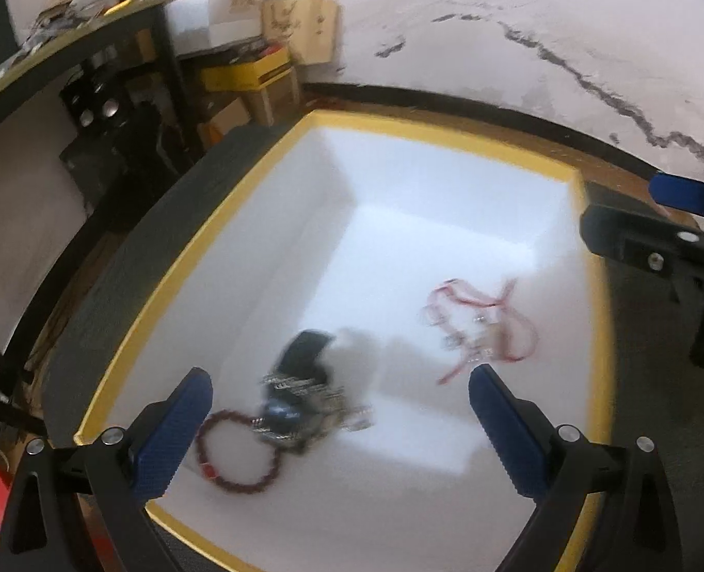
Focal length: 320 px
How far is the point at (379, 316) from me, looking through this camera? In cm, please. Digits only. 25.9
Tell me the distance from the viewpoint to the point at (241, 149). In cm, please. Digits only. 41.9
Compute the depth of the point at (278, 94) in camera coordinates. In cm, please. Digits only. 110.6
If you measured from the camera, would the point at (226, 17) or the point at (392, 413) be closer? point at (392, 413)
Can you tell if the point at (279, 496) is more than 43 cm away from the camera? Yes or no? no
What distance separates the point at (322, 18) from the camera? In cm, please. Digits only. 101.2
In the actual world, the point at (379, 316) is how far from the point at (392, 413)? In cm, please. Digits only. 8.0
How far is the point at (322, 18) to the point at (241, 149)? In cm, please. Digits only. 113.1
